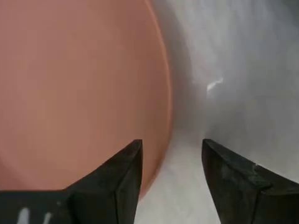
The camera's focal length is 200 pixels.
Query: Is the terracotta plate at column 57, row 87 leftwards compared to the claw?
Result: yes
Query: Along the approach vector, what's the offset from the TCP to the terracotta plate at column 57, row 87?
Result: 0.041 metres
